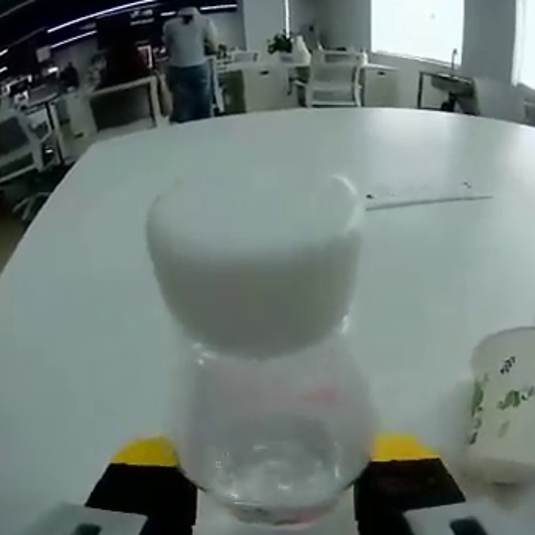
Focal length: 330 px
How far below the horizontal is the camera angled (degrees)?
39°

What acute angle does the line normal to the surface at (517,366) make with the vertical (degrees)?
34°

